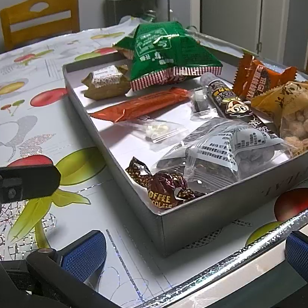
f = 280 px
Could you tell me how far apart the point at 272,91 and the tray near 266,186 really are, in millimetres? 106 millimetres
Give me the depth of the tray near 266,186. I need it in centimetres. 15.7 centimetres
